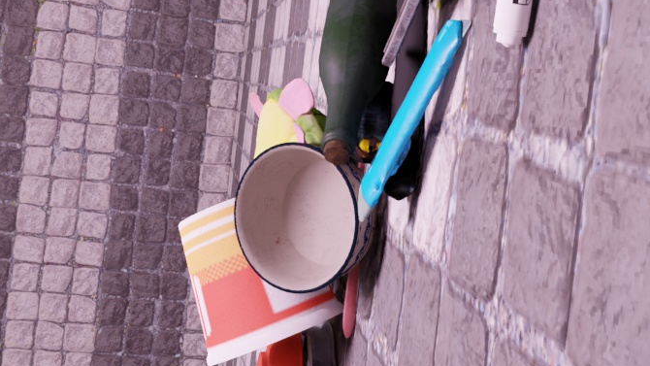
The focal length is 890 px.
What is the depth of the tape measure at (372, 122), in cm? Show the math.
Opposite edges: (393, 84), (357, 159)
Physical size parallel to the image plane ≈ 6.4 cm
Size in pixels = √((393 − 357)² + (159 − 84)²) = 83 px
Depth = focal length × physical size / size in pixels = 890 × 6.4 / 83 = 68.6 cm
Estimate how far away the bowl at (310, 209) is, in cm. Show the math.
Opposite edges: (300, 143), (300, 292)
Physical size parallel to the image plane ≈ 11.8 cm
Size in pixels = 292 − 143 = 149 px
Depth = focal length × physical size / size in pixels = 890 × 11.8 / 149 = 70.5 cm
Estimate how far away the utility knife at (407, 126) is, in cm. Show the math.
Opposite edges: (458, 20), (358, 218)
Physical size parallel to the image plane ≈ 14.0 cm
Size in pixels = √((458 − 358)² + (218 − 20)²) = 222 px
Depth = focal length × physical size / size in pixels = 890 × 14.0 / 222 = 56.1 cm
